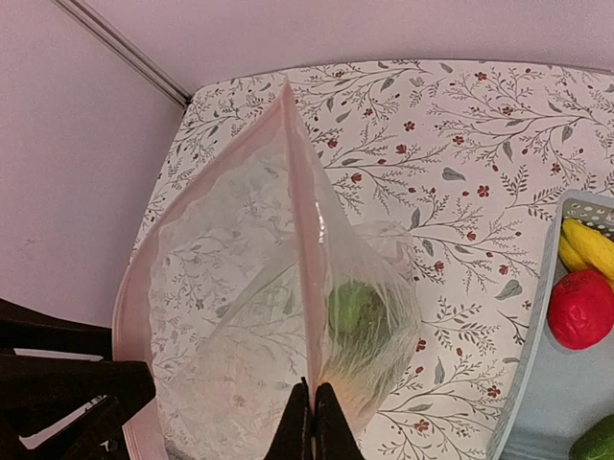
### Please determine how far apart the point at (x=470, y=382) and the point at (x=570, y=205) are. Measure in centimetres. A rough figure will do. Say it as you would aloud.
Twenty-one centimetres

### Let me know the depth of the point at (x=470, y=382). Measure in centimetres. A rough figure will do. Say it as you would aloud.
Thirty centimetres

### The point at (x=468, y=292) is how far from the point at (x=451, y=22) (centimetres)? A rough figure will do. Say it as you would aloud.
Thirty-eight centimetres

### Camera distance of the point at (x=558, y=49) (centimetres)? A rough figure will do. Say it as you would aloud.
Thirty-four centimetres

